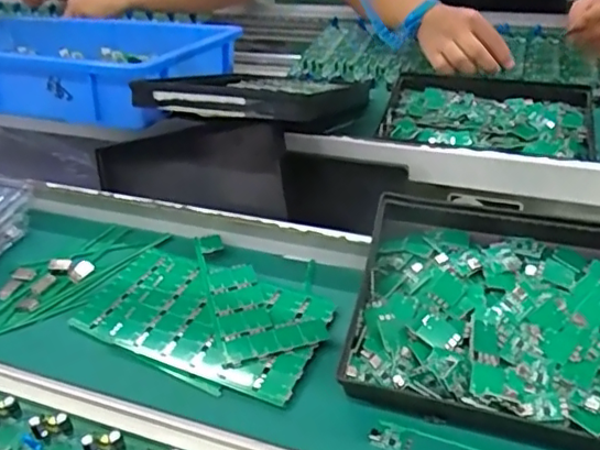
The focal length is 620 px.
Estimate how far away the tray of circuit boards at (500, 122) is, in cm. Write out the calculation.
Edge pixels: (386, 107), (594, 124)
Physical size ≈ 24.4 cm
Size in the image = √((594 − 386)² + (124 − 107)²) = 209 px
Depth = focal length × physical size / size in the image = 620 × 24.4 / 209 = 72.4 cm
